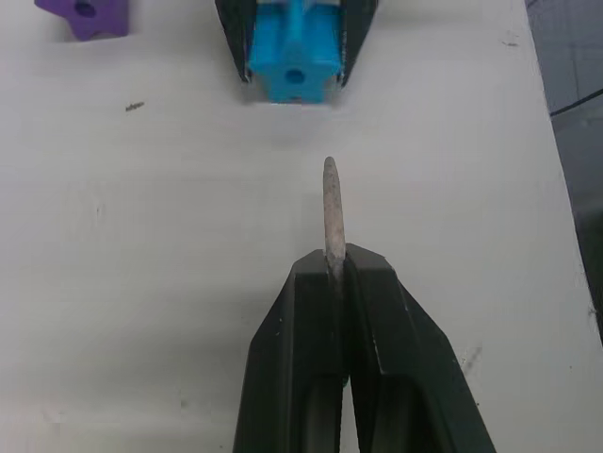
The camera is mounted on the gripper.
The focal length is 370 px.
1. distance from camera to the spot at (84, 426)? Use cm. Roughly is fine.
11 centimetres
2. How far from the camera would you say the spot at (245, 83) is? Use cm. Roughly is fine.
15 centimetres
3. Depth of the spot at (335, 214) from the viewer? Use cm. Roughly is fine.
10 centimetres
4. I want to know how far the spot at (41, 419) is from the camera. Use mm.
110 millimetres
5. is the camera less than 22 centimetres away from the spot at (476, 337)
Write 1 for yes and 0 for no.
1
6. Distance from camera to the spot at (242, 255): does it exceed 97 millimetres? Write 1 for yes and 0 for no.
1
